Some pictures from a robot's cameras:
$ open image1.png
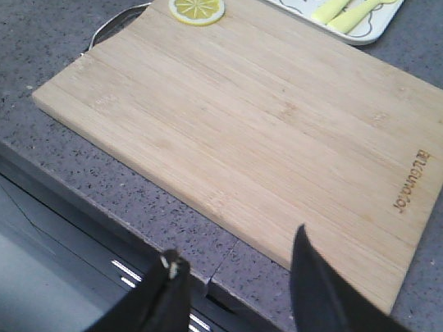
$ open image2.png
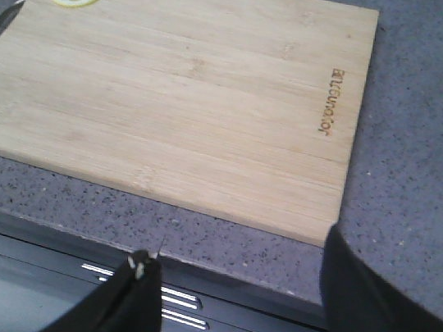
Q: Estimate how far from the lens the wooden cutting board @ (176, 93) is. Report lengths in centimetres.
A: 33.8 cm
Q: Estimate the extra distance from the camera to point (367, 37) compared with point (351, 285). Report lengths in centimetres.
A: 27.8 cm
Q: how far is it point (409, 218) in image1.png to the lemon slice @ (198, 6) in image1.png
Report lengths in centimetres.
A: 29.0 cm
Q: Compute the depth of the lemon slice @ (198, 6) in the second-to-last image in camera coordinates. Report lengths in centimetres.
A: 42.3 cm
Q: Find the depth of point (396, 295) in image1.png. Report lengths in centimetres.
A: 28.2 cm
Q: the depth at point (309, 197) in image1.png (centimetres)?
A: 31.8 cm
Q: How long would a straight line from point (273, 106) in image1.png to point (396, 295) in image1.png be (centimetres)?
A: 18.3 cm
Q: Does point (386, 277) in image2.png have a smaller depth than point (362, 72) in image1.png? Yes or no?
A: yes
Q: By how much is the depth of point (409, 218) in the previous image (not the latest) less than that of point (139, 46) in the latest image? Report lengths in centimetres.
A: 5.1 cm
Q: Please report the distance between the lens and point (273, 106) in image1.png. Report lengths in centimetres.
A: 36.5 cm
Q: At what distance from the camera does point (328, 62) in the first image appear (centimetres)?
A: 40.0 cm
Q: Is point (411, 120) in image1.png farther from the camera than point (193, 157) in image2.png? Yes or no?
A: yes
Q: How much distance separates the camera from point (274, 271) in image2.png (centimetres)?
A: 28.3 cm
